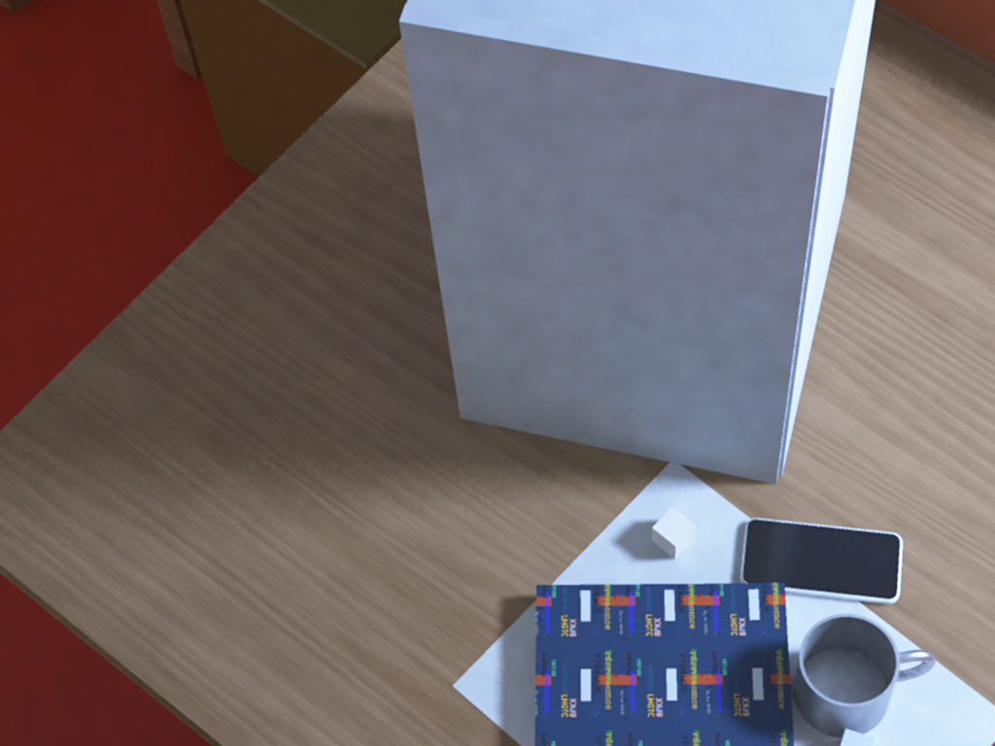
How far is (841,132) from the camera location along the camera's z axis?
5.647 ft

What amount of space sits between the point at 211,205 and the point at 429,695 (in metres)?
1.410

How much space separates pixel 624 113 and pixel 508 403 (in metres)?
0.506

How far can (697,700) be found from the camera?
183.4cm

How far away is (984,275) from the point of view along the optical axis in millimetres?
2065

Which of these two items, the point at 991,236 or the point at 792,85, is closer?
the point at 792,85

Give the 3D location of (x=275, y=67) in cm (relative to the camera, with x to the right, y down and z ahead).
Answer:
(-30.2, -41.5, 279.7)

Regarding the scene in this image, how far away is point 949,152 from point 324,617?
81.1 cm

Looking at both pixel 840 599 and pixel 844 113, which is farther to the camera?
pixel 840 599

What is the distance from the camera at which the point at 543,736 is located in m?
1.825

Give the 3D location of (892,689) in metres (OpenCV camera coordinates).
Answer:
(0.342, 0.274, 1.783)

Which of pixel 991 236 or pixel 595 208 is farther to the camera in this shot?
pixel 991 236

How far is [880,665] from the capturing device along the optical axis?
72.92 inches

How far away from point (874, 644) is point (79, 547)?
0.753 m

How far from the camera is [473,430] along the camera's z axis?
2.011 metres

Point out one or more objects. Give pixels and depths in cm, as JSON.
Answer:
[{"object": "mug", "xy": [850, 673], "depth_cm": 186.0}]

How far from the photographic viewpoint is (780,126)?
1.481 metres

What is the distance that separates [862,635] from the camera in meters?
1.835
